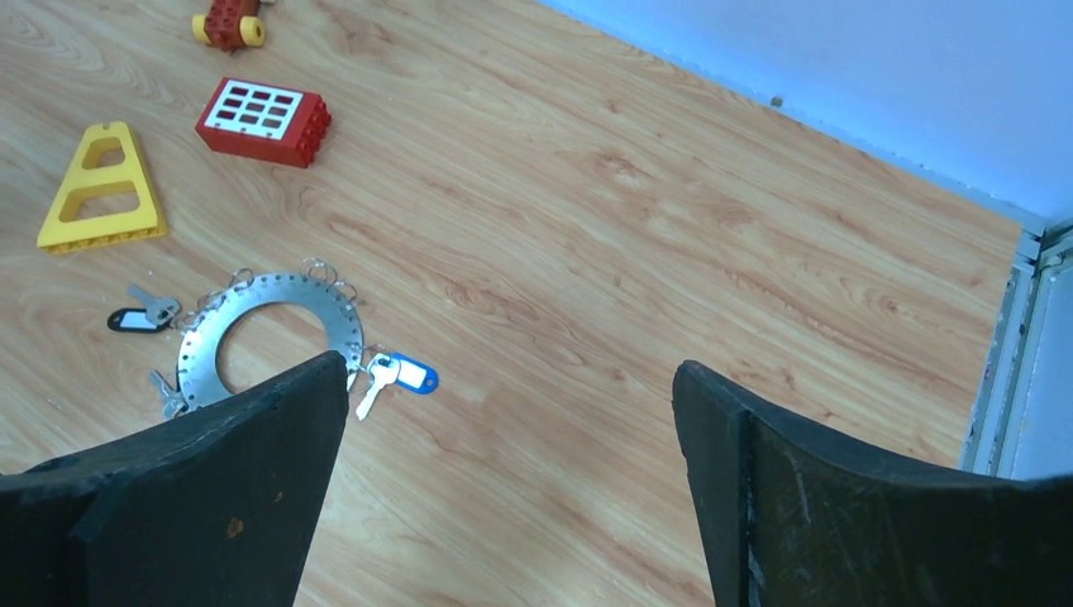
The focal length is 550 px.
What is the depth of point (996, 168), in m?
0.52
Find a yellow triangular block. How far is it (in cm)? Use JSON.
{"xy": [68, 234], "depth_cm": 45.5}
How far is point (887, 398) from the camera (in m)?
0.44
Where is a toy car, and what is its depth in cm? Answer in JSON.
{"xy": [229, 28], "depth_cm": 53.9}
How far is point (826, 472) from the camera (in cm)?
7.1
